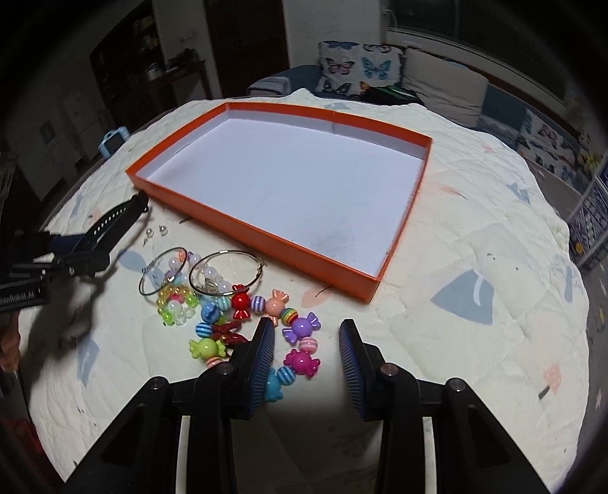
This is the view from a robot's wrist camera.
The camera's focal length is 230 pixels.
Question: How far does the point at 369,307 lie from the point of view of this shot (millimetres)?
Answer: about 137mm

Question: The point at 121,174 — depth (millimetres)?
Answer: about 280mm

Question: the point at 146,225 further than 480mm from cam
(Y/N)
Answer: N

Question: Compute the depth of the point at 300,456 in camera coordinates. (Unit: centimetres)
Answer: about 8.9cm

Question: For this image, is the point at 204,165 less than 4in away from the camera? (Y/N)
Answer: N

